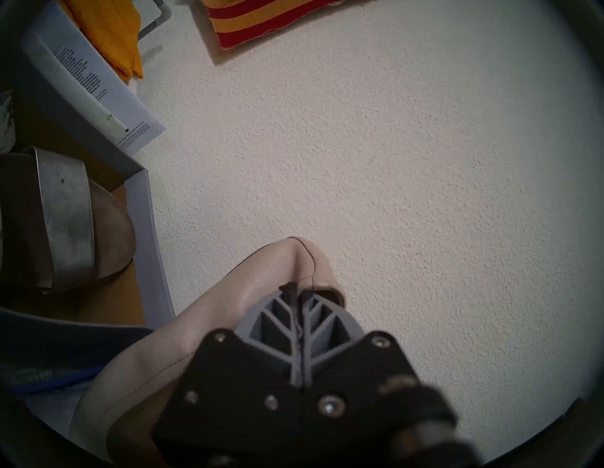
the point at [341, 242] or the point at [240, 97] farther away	the point at [240, 97]
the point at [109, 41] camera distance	7.1 in
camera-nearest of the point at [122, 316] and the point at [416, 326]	the point at [122, 316]
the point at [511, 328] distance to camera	7.8 in
